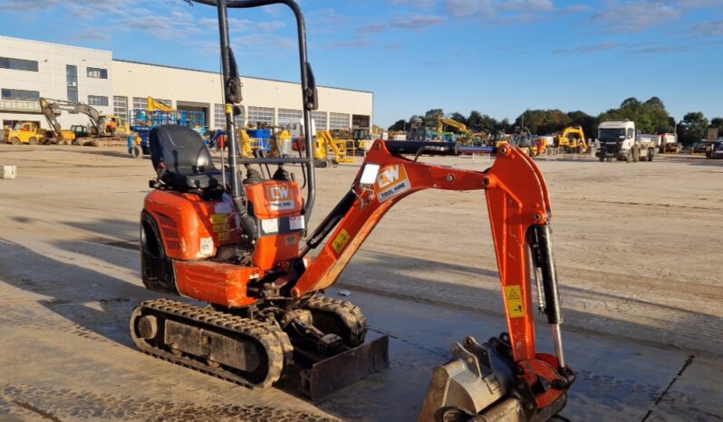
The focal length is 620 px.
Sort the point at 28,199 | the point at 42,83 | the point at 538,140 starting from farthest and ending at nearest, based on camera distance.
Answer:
the point at 42,83, the point at 538,140, the point at 28,199

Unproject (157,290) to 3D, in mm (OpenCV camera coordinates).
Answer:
(-1746, 678, 5320)

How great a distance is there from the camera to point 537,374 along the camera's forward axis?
11.4ft

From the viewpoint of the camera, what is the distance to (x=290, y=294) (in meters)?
4.64

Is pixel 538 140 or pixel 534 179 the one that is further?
pixel 538 140

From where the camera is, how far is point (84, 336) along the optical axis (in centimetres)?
563

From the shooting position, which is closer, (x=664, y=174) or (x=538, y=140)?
(x=664, y=174)

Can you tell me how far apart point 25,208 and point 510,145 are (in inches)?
530

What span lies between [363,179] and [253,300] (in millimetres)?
1358

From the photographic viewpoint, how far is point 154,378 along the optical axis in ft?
15.4

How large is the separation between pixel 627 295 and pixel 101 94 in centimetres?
7476

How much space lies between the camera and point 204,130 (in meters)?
38.3

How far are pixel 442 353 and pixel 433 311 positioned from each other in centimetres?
120

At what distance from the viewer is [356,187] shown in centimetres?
415

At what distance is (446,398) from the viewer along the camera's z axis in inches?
136

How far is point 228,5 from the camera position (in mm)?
4668

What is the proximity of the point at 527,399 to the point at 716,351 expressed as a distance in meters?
2.77

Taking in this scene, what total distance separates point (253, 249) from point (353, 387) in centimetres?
127

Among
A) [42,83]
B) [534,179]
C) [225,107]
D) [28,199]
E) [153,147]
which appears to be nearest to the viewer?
[534,179]

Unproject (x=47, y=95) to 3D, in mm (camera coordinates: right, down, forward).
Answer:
(-35402, -13027, 70188)

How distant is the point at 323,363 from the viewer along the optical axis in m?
4.31

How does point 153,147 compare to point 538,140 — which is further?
point 538,140

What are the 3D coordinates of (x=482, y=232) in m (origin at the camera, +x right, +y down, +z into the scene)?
(2.21, 0.39, 11.39)
